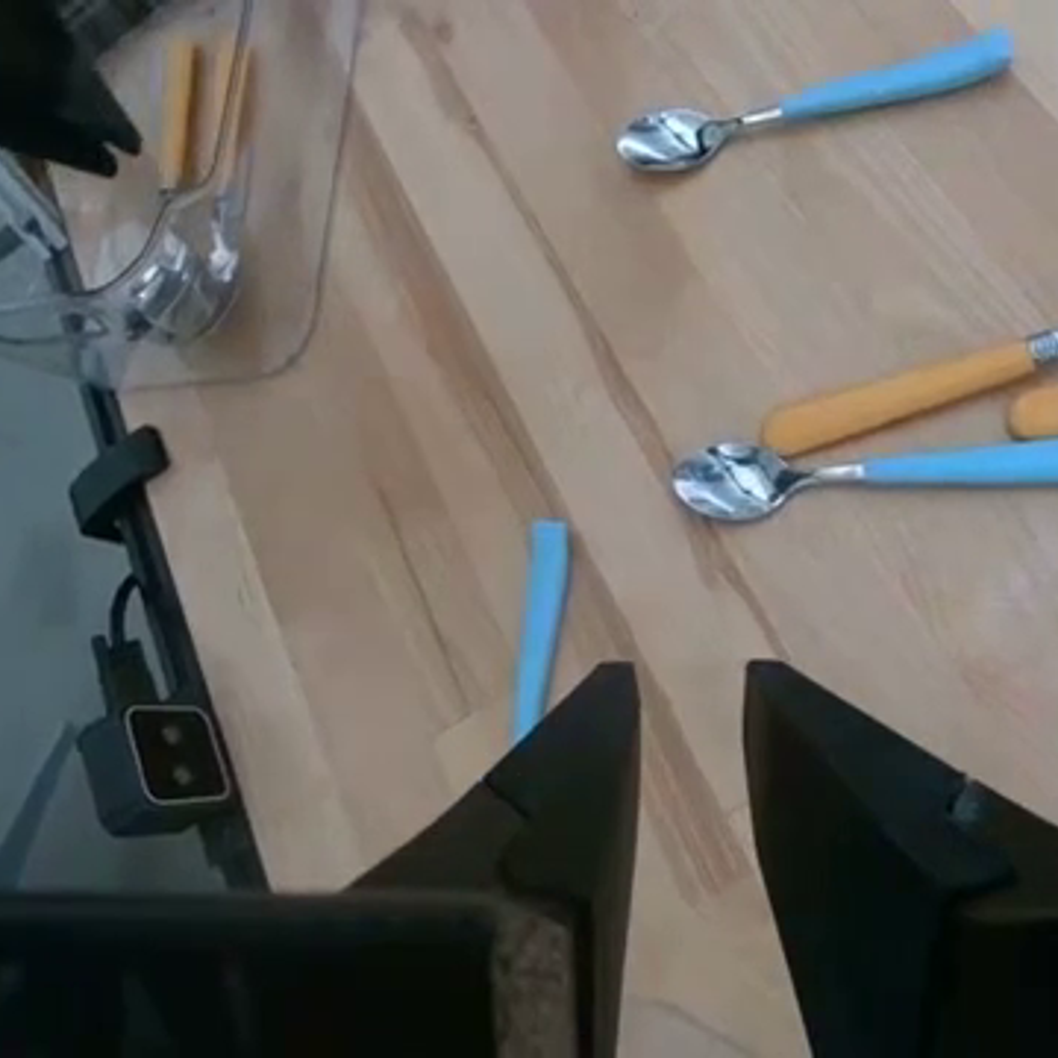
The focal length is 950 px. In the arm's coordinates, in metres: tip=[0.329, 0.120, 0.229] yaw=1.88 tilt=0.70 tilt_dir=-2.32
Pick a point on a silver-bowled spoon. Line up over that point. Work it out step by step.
Silver-bowled spoon: pixel (671, 136)
Spot straight below the gripper: (893, 738)
Offset right in the picture ≈ -0.071 m
Offset up in the picture ≈ 0.245 m
Picture right, in the arm's axes = (cos(yaw), sin(yaw)) = (cos(1.88), sin(1.88)) = (-0.304, 0.953)
Picture up, in the arm's axes = (-sin(yaw), cos(yaw)) = (-0.953, -0.304)
Move = offset right × picture right + offset up × picture up = -0.071 × (-0.304, 0.953) + 0.245 × (-0.953, -0.304) = (-0.212, -0.142) m
Target = tip + move = (0.329, 0.120) + (-0.212, -0.142) = (0.117, -0.022) m
Distance to move = √((-0.212)² + (-0.142)²) = 0.255 m
Already lined up (within 0.02 m)? 0.255 ≥ 0.02, so no
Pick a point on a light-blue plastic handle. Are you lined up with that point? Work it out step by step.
Light-blue plastic handle: pixel (974, 60)
Spot straight below the gripper: (893, 738)
Offset right in the picture ≈ 0.048 m
Offset up in the picture ≈ 0.252 m
Picture right, in the arm's axes = (cos(yaw), sin(yaw)) = (cos(1.88), sin(1.88)) = (-0.304, 0.953)
Picture up, in the arm's axes = (-sin(yaw), cos(yaw)) = (-0.953, -0.304)
Move = offset right × picture right + offset up × picture up = 0.048 × (-0.304, 0.953) + 0.252 × (-0.953, -0.304) = (-0.255, -0.031) m
Target = tip + move = (0.329, 0.120) + (-0.255, -0.031) = (0.074, 0.089) m
Distance to move = √((-0.255)² + (-0.031)²) = 0.257 m
Lined up (within 0.02 m)? 0.257 ≥ 0.02, so no
